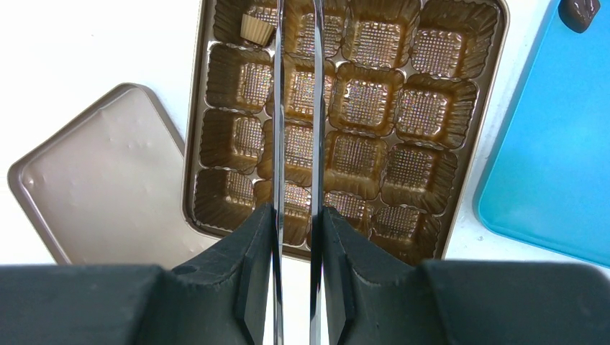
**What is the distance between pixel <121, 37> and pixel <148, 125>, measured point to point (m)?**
0.079 meters

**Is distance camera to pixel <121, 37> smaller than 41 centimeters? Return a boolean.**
true

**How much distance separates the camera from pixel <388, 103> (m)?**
0.235 meters

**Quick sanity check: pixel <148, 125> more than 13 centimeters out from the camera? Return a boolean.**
true

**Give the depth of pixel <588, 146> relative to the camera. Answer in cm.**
21.9 centimeters

